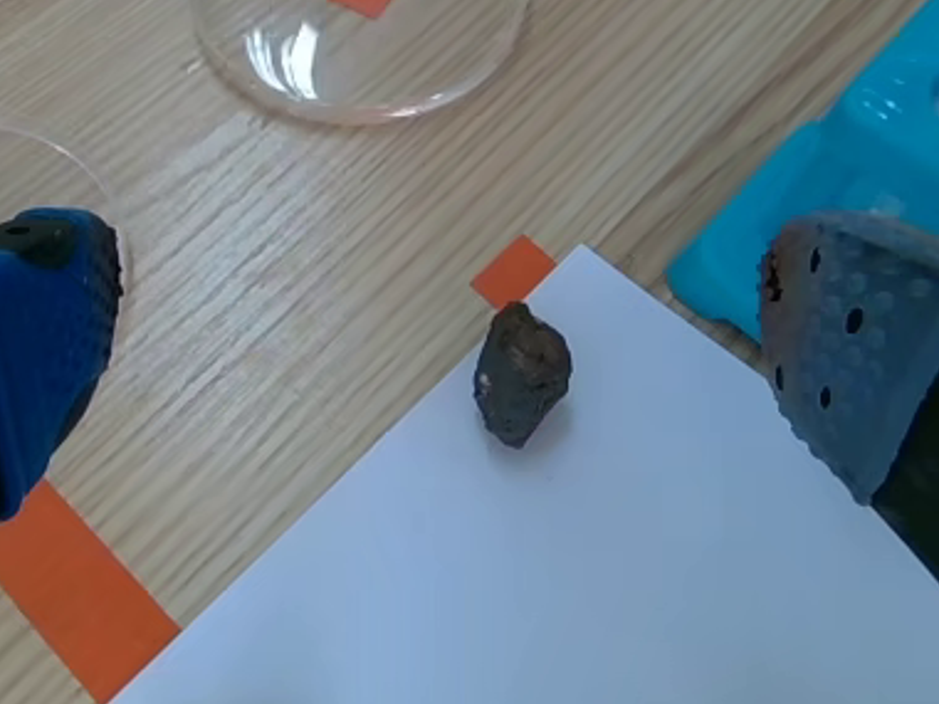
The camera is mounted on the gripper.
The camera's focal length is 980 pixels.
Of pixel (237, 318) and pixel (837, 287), pixel (237, 318) is lower.
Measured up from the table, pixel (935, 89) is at 72 mm.
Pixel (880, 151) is 70 mm above the table.
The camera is 200 mm above the table.
